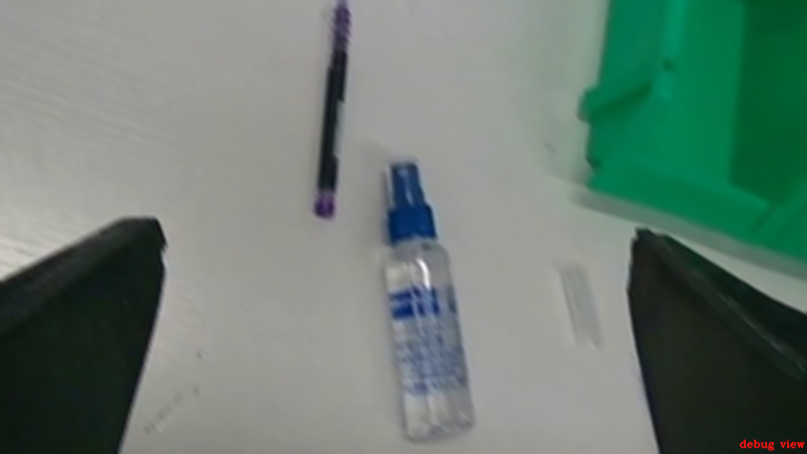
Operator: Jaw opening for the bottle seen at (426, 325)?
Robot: It's about 3.1 cm across.
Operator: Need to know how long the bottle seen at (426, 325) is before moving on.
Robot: I make the bottle seen at (426, 325) about 13.1 cm.
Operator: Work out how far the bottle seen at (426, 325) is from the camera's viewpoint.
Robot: The bottle seen at (426, 325) sits about 40.4 cm away.
